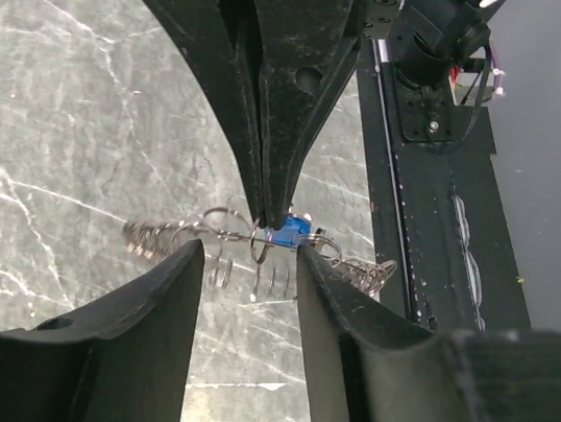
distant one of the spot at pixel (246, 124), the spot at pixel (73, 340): the spot at pixel (246, 124)
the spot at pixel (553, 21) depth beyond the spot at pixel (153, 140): 0.086 metres
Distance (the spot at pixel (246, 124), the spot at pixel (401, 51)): 0.443 metres
